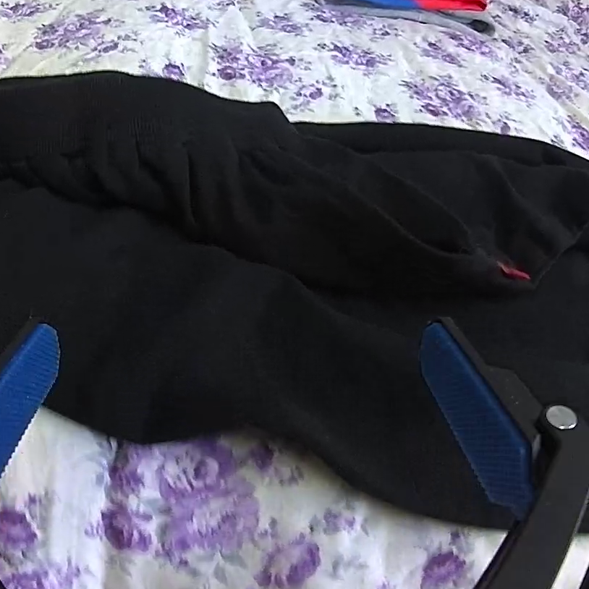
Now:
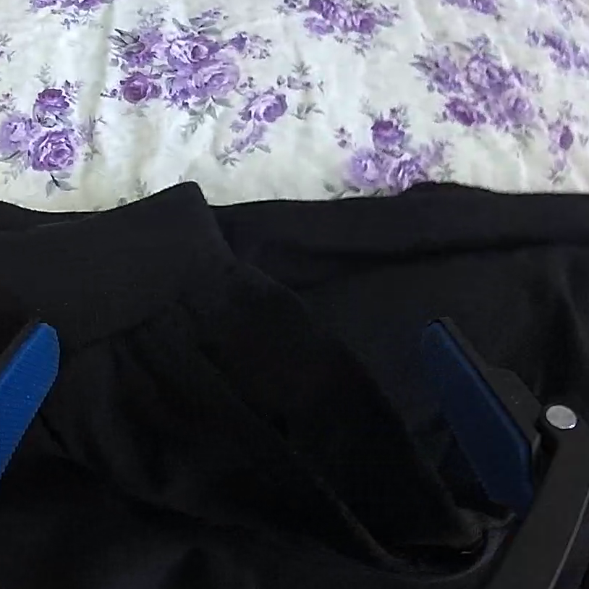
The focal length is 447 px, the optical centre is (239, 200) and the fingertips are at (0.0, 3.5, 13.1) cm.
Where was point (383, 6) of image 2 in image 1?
[381, 54]
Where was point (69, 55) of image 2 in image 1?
[182, 50]
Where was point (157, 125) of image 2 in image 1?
[244, 92]
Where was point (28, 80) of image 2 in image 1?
[157, 56]
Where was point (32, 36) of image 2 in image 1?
[156, 35]
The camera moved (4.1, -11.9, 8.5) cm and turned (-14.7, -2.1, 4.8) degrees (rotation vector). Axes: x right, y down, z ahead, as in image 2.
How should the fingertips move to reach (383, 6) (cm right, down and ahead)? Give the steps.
Same point in image 1: (381, 54)
Lens distortion: large, but it mostly cancels out here
Corrected for the turn = (381, 54) rotated by (14.7, 2.1, -4.8) degrees = (400, -106)
Disparity in y = -106 - 6 = -112 px
Pixels from centre = -106 - 200 = -306 px
Depth = (focal length * move down - pixels from centre * move ahead) / disparity = (447 * (-11.9) - (-306) * 8.5) / (-112) = (-5319.3 - (-2601)) / (-112) = -2718.3 / (-112) = 24.3 cm
Right of the camera: about 8.7 cm
Down from the camera: about -11.8 cm
Offset = (right, down, depth) - fingertips = (8.7, -11.8, 24.3) - (0.0, 3.5, 13.1) = (8.7, -15.3, 11.2) cm
Would closing now pinch that exact spot? no
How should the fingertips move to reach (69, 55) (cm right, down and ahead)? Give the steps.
Same point in image 1: (182, 50)
Lens distortion: large, but it mostly cancels out here
Corrected for the turn = (182, 50) rotated by (14.7, 2.1, -4.8) degrees = (173, -86)
Disparity in y = -86 - 55 = -141 px
Pixels from centre = -86 - 200 = -286 px
Depth = (focal length * move down - pixels from centre * move ahead) / disparity = (447 * (-11.9) - (-286) * 8.5) / (-141) = (-5319.3 - (-2431)) / (-141) = -2888.3 / (-141) = 20.5 cm
Right of the camera: about -8.5 cm
Down from the camera: about -7.3 cm
Offset = (right, down, depth) - fingertips = (-8.5, -7.3, 20.5) - (0.0, 3.5, 13.1) = (-8.5, -10.8, 7.4) cm
Would closing now pinch that exact spot? no
